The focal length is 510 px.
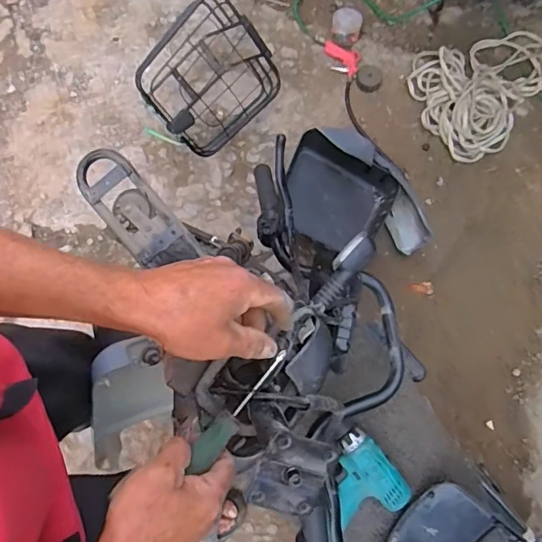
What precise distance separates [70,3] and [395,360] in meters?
1.47

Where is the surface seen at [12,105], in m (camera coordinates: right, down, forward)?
(-0.742, -0.475, 1.442)

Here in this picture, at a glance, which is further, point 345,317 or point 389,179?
point 389,179

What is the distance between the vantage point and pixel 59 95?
147.3 centimetres

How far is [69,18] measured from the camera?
1.54m

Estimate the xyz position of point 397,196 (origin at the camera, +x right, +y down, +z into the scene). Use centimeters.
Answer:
(34.5, -20.4, 137.7)

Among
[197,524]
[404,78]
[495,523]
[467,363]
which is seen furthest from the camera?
[404,78]

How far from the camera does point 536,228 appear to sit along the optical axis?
4.813 feet

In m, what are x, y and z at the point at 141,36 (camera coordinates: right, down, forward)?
(-0.393, -0.711, 1.520)

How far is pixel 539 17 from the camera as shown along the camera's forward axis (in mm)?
1628

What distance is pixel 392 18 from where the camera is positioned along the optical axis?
1617 mm

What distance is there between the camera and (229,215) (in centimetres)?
141.9

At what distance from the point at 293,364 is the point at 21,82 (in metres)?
1.39

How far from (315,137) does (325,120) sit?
18.5cm

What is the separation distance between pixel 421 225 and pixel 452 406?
1.568ft

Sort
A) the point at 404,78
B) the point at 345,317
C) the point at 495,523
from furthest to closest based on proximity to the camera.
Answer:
the point at 404,78 > the point at 495,523 > the point at 345,317

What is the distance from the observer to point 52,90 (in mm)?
1472

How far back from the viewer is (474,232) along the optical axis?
4.797 ft

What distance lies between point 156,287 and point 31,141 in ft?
4.21

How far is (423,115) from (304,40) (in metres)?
0.43

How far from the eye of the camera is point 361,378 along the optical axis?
893mm

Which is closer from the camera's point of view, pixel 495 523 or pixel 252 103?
pixel 495 523

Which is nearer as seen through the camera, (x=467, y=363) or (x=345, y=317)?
(x=345, y=317)
